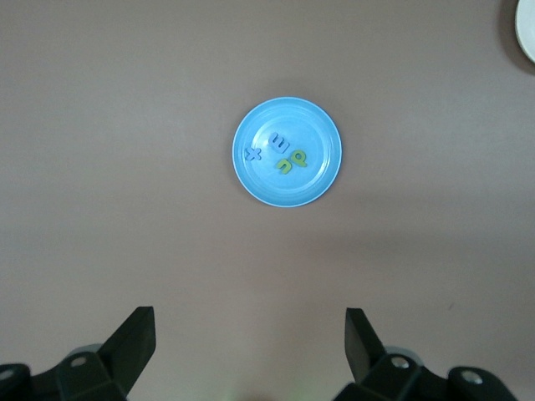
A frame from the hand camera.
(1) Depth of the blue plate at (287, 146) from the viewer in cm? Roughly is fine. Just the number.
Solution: 61
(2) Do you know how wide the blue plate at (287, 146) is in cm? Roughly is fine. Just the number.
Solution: 20
